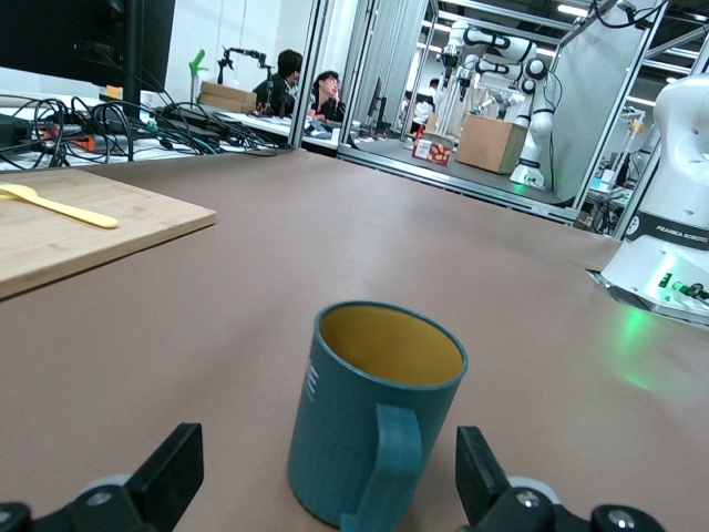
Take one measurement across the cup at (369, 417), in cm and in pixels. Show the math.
Actual size ≈ 7.1 cm
Opposite edges: (302, 389), (434, 445)
Size in the image = √((434 - 302)² + (445 - 389)²) = 143 px
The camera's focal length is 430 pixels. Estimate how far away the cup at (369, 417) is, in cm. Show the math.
Distance from the camera = focal length · actual size / size in the image = 430 · 7.1 / 143 = 21.3 cm
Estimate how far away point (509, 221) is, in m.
1.220
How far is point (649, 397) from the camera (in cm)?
42.5
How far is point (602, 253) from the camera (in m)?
1.090
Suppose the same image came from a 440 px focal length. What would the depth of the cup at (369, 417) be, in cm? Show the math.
Distance from the camera = focal length · actual size / size in the image = 440 · 7.1 / 143 = 21.8 cm
